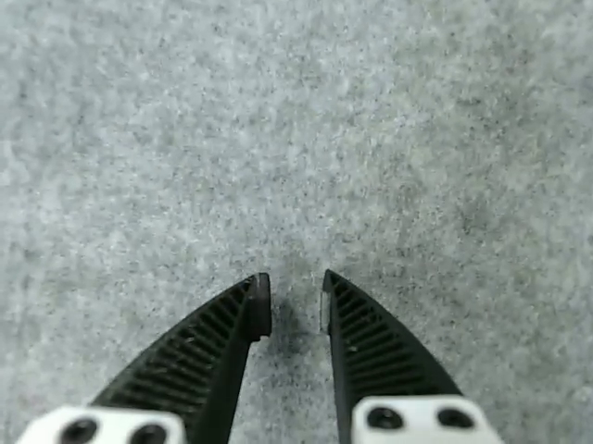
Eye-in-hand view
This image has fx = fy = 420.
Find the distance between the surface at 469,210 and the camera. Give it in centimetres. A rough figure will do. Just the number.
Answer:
14
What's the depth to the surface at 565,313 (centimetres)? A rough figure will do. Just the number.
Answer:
14
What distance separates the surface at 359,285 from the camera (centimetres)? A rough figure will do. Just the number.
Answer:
14
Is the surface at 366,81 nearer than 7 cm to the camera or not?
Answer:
no
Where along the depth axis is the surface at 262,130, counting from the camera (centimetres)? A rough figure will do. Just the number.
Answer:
14
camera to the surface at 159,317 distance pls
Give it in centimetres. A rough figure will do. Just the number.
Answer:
14
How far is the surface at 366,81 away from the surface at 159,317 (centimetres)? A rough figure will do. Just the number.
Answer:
11
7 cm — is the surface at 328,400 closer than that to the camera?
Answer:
no
